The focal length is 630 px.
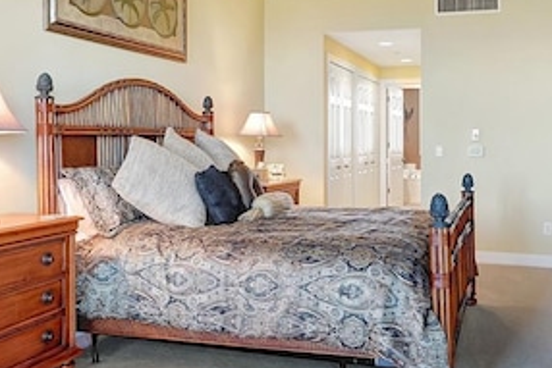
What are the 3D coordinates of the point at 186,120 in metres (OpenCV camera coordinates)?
(-0.71, -0.51, 5.07)

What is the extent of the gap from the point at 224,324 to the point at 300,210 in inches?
58.3

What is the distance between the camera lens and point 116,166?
4056 millimetres

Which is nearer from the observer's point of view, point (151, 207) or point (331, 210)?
point (151, 207)

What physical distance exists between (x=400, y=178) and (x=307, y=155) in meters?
4.39

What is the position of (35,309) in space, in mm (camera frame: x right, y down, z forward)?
(-1089, 573, 2900)

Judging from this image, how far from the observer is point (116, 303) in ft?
10.8

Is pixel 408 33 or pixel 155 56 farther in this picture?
pixel 408 33

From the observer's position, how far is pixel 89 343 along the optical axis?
3608mm

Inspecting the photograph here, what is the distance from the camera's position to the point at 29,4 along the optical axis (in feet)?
11.9

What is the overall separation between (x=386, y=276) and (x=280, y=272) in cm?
51

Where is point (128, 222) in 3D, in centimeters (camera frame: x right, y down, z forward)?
(-84, 22, 364)

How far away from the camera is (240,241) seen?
3170 millimetres

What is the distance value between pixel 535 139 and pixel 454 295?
348cm

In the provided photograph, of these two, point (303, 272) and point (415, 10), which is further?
point (415, 10)

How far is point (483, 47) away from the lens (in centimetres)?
606

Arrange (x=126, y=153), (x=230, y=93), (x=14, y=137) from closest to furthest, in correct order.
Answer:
(x=14, y=137), (x=126, y=153), (x=230, y=93)

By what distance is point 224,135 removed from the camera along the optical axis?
5.87 m

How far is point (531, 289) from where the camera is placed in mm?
4965

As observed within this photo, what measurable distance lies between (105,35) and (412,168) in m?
8.32

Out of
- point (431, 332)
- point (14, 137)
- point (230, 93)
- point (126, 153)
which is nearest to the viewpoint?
point (431, 332)

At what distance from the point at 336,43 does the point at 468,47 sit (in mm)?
1567

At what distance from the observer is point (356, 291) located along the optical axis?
281cm
